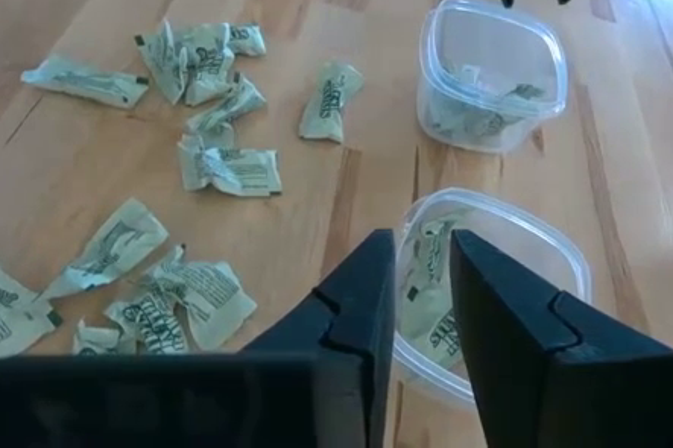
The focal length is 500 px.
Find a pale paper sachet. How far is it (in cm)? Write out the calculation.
Location: (66, 76)
Endpoints: (35, 68), (141, 94)
Apparent span = sqrt((141 - 35)^2 + (94 - 68)^2) = 109 px
True span ≈ 6.0 cm
Depth = focal length * true span / apparent span = 500 * 6.0 / 109 = 27.5 cm
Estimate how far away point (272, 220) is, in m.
0.25
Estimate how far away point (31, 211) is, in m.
0.23
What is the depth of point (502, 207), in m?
0.23
